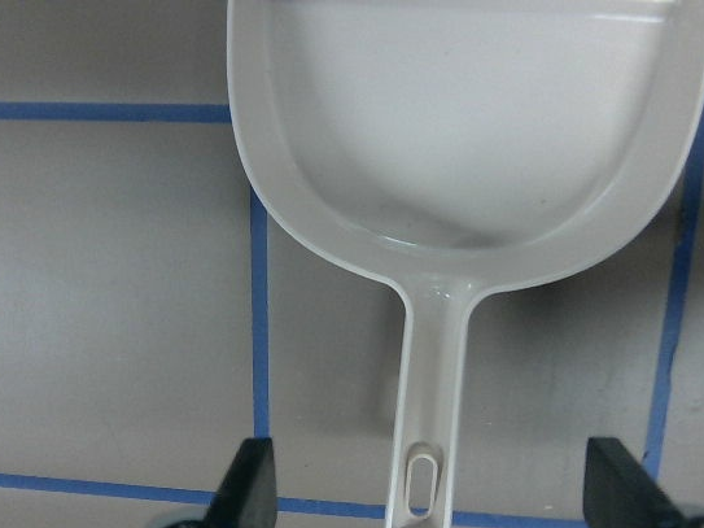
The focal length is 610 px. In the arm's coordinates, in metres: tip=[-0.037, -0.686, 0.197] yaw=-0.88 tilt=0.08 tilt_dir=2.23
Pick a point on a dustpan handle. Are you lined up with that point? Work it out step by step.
Dustpan handle: pixel (427, 420)
Where the gripper would land: (440, 338)
Gap right in the picture ≈ -0.006 m
Gap up in the picture ≈ -0.038 m
Picture right, in the arm's axes = (cos(yaw), sin(yaw)) = (cos(-0.88), sin(-0.88)) = (0.637, -0.771)
Picture up, in the arm's axes = (-sin(yaw), cos(yaw)) = (0.771, 0.637)
Move = gap right * picture right + gap up * picture up = -0.006 * (0.637, -0.771) + (-0.038) * (0.771, 0.637) = (-0.033, -0.020) m
Goal = tip + move = (-0.037, -0.686) + (-0.033, -0.020) = (-0.070, -0.706) m
Distance to move = sqrt((-0.033)^2 + (-0.020)^2) = 0.039 m
Lined up (within 0.02 m)? 0.039 >= 0.02, so no
